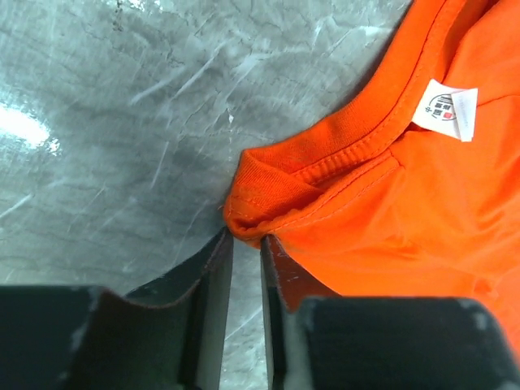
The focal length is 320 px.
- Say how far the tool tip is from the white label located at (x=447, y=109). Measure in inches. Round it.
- About 5 inches.
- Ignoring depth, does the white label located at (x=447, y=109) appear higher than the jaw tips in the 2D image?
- Yes.
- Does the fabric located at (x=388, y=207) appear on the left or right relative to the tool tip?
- Right.
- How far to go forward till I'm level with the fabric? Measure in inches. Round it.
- About 1 inch.
